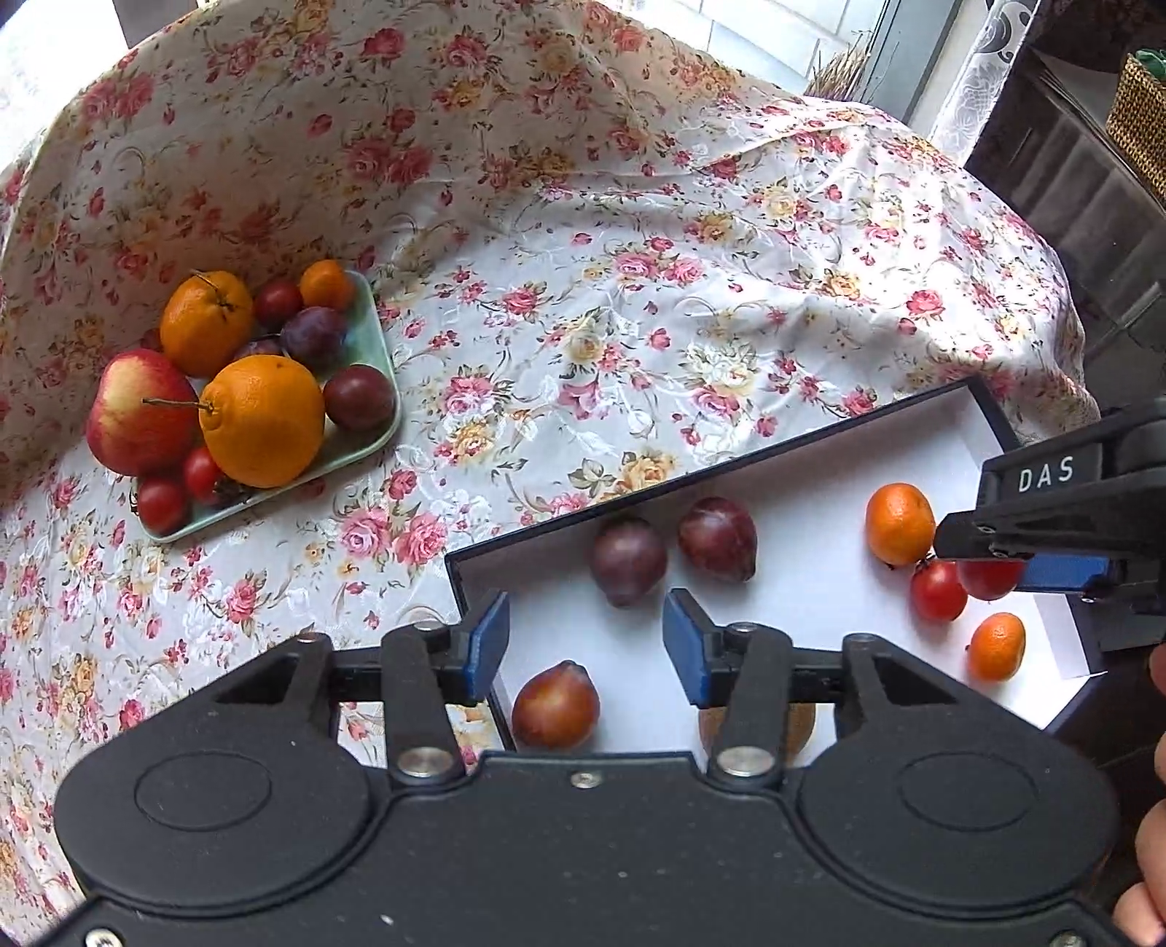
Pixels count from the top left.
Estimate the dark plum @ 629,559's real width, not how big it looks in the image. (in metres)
0.03 metres
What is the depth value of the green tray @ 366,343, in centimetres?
31 centimetres
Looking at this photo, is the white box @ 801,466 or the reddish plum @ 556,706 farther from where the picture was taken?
the white box
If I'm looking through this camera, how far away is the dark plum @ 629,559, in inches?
9 inches
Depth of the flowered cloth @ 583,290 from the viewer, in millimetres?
327 millimetres
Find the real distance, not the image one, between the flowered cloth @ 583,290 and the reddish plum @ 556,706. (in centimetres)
24 centimetres
